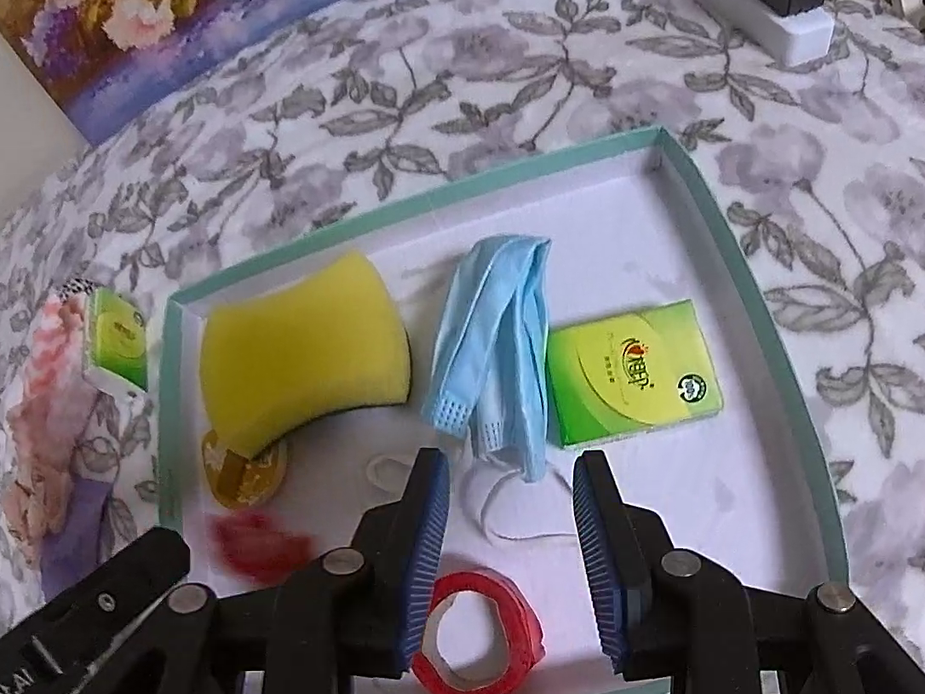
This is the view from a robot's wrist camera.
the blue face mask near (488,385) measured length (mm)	85
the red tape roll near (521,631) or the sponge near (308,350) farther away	sponge
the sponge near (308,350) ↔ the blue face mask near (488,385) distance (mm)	83
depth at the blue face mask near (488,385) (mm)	186
